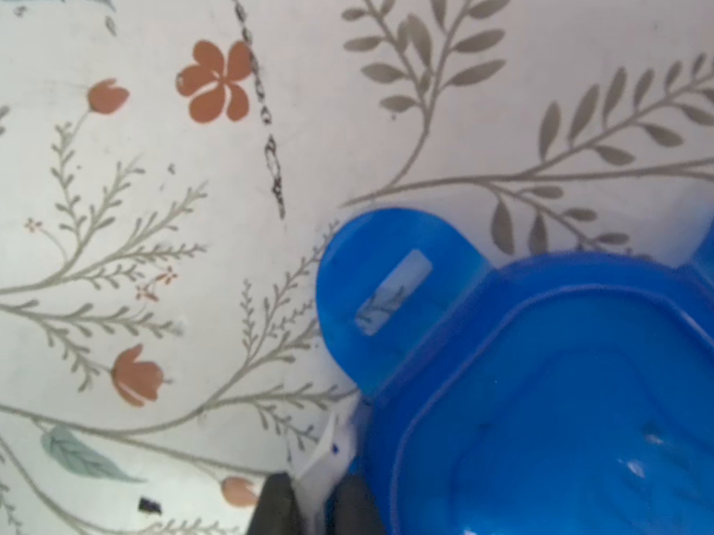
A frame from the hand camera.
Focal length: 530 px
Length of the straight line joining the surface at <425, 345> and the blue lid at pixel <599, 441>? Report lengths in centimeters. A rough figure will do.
4 cm
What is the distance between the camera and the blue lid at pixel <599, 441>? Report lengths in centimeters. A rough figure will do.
11 cm
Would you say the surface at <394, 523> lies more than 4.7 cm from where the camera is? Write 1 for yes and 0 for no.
1
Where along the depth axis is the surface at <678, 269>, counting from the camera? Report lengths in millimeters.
109 mm
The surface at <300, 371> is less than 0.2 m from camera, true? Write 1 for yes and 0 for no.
1
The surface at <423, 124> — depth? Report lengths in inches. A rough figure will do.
4 in
